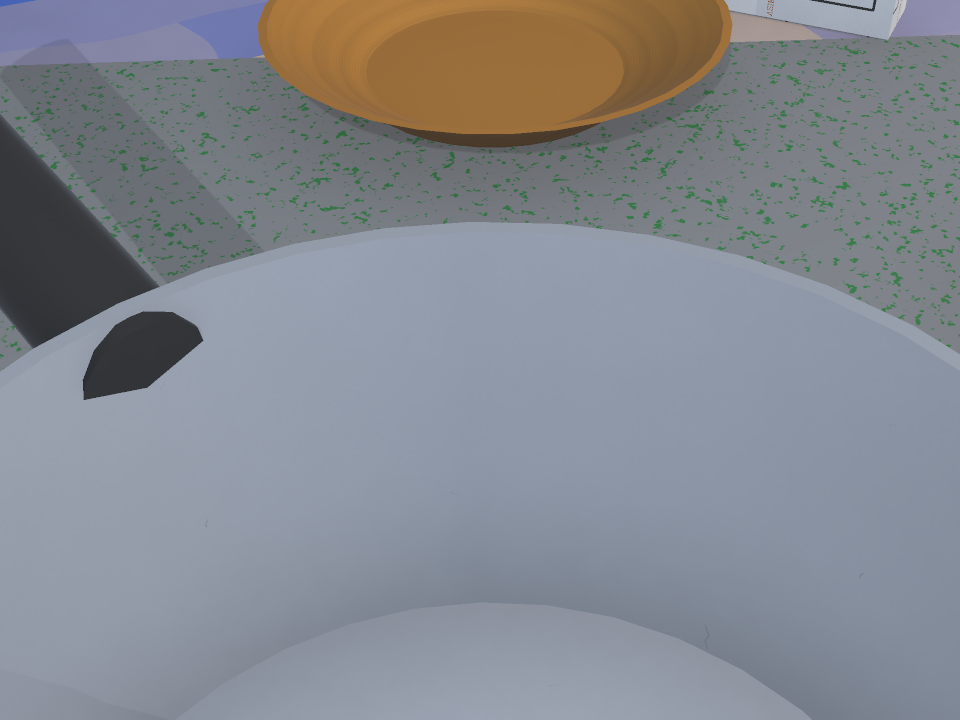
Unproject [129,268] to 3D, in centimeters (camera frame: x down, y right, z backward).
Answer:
(-1.5, -5.6, -20.8)

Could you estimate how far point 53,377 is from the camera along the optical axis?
0.19 metres

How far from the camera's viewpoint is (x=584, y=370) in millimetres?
229

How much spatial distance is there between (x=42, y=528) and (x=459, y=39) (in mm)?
307

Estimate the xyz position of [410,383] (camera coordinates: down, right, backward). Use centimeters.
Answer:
(0.4, -1.2, -23.2)

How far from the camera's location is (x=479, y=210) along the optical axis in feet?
1.28

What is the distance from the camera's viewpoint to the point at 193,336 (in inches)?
8.16

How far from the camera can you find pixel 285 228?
0.38m

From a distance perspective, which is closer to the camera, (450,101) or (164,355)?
(164,355)

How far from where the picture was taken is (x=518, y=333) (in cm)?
22.6

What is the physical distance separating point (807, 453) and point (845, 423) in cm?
1.1

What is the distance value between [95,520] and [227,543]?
31mm

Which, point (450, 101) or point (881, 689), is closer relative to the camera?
point (881, 689)

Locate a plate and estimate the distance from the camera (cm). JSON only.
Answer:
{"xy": [493, 61], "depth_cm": 45.4}

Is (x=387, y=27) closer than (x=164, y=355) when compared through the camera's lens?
No

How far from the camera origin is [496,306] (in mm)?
222

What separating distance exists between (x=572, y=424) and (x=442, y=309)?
0.03m

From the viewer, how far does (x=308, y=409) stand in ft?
0.75
